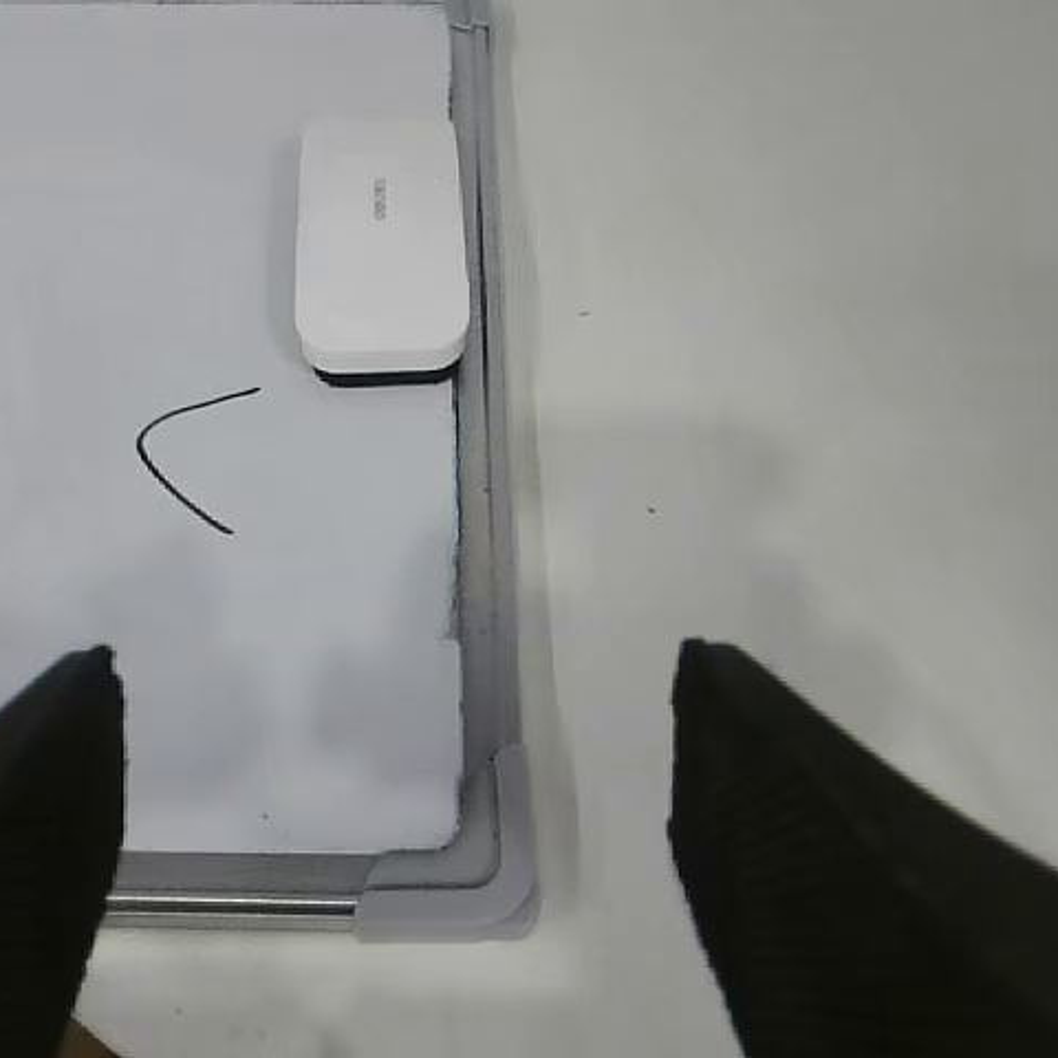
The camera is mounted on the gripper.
width of the eraser at pixel <382, 243>, in centimetres? Leave out the unit.
6.1
How far away from the viewer does the eraser at pixel <382, 243> sit, in centimetres? Leave out the unit.
39.1
